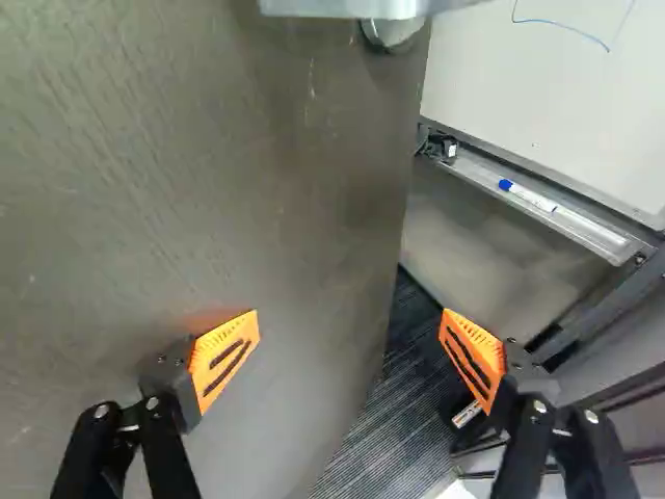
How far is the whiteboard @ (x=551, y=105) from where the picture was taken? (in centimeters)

44.8 cm from the camera.

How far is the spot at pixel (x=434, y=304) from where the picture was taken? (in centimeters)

113.8 cm from the camera.

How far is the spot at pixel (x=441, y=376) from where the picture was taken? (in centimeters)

94.3 cm from the camera.

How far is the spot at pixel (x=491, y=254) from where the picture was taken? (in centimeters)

76.1 cm from the camera.

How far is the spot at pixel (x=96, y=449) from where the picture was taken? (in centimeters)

8.6 cm from the camera.

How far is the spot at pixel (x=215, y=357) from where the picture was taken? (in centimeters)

13.6 cm from the camera.

